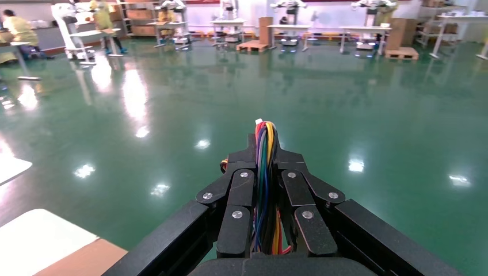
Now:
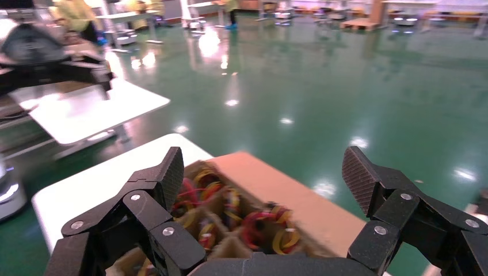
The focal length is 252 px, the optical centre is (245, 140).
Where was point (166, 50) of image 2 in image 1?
[49, 86]
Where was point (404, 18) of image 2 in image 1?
[287, 39]
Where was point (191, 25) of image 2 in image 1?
[78, 55]
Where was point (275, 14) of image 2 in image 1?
[173, 39]
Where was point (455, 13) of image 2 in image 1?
[324, 34]
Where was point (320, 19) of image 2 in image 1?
[217, 43]
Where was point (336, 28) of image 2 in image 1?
[233, 50]
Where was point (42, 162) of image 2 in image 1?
out of view
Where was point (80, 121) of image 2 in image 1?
out of view
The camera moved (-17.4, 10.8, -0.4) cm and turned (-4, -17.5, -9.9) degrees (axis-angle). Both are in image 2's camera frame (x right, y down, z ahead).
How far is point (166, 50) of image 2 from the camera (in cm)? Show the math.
In image 1: (49, 86)
Lens distortion: small
With the camera's turn undone = (49, 86) rotated by (4, 17.5, 9.9) degrees = (160, 55)
Disparity in x = 160 − 166 = -6 px, too small to triangulate
Estimated depth ≈ 471.7 cm
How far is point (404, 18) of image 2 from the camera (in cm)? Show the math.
In image 1: (287, 39)
Lens distortion: small
With the camera's turn undone = (287, 39) rotated by (4, 17.5, 9.9) degrees = (398, 22)
Disparity in x = 398 − 404 = -6 px, too small to triangulate
Estimated depth ≈ 556.7 cm
